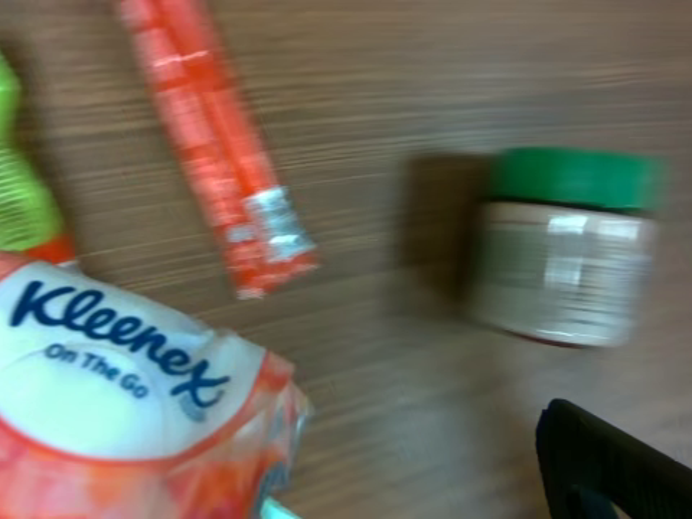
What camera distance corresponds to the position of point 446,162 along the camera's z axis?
0.776 feet

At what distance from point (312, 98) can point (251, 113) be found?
2.8 centimetres

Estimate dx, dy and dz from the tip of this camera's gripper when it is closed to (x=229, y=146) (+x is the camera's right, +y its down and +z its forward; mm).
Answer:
(-36, -78, 84)

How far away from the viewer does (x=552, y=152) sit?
20.8cm

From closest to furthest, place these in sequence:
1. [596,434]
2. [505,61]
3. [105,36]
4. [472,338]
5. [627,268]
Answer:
[596,434], [105,36], [627,268], [505,61], [472,338]

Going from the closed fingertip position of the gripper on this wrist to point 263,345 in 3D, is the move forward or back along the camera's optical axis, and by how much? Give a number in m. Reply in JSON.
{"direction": "forward", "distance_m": 0.118}

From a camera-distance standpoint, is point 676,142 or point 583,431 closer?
point 583,431

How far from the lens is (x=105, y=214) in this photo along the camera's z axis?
0.176m

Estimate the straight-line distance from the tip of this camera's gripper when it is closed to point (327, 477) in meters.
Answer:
0.165

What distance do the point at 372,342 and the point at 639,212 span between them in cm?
12.8

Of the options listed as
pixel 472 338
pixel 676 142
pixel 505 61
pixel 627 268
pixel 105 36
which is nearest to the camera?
pixel 105 36

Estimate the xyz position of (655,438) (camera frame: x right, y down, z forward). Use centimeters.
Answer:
(22.0, 12.9, 35.1)

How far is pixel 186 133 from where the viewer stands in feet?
0.576

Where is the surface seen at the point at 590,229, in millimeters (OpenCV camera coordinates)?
(99, -12, 198)

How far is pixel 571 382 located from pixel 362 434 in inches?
5.71

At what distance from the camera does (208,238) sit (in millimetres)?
194

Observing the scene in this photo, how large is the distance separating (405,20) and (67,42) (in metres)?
0.142

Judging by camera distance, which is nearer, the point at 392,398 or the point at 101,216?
the point at 101,216

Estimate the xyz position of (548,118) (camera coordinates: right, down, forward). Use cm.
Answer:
(10.8, -7.5, 25.9)

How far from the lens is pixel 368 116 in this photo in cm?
21.5

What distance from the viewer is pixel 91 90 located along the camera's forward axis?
6.56 inches

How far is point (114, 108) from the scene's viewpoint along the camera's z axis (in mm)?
171

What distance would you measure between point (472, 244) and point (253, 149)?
0.128 metres

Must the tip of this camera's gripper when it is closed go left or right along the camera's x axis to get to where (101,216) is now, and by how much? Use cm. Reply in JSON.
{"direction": "left", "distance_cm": 8.7}

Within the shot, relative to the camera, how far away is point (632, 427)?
0.337 metres

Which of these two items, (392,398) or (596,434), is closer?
(596,434)

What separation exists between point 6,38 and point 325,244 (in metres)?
0.144
